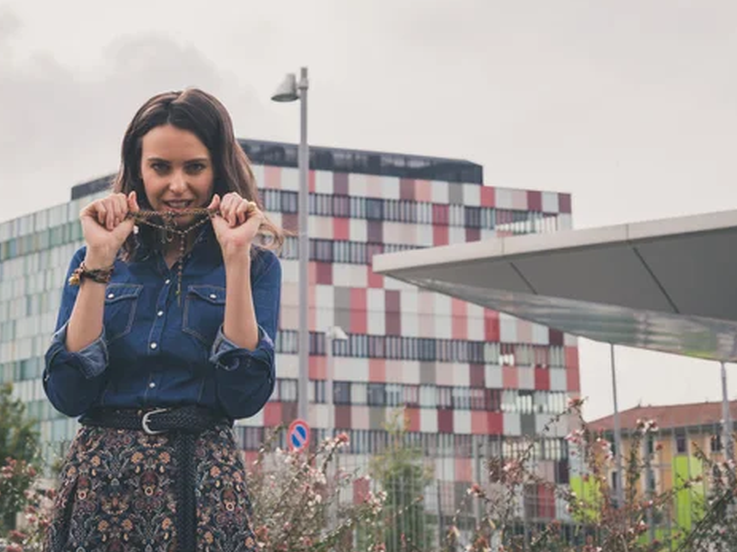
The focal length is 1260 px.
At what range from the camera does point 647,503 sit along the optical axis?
766cm

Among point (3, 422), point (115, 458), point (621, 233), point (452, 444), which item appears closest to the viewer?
point (115, 458)

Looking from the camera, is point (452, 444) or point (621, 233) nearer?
point (621, 233)

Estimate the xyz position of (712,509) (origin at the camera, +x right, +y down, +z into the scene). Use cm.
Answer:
(201, 137, 744)

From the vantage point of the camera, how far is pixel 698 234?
34.2ft

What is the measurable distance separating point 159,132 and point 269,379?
1.86 feet

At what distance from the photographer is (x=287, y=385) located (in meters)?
79.8

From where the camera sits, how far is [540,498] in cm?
1198

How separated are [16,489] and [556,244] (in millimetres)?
5287

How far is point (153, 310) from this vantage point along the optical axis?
2515 mm

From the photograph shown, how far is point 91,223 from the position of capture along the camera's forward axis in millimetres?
2452

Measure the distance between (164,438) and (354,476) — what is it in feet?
24.0

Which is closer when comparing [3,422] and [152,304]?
[152,304]

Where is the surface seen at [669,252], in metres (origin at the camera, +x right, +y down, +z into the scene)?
(2.60, -0.21, 10.96)

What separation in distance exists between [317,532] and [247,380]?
17.2 ft

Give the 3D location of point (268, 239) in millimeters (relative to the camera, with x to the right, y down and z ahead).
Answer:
(-223, -81, 2791)

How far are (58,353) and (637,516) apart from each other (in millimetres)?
5821

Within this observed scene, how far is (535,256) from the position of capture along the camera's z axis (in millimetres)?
11854

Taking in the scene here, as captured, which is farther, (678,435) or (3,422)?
(3,422)

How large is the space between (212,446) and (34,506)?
573 cm

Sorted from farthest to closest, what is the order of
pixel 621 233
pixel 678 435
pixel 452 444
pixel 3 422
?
pixel 3 422 > pixel 452 444 > pixel 678 435 > pixel 621 233

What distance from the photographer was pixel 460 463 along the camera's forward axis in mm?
17411

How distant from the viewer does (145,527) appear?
2334 mm
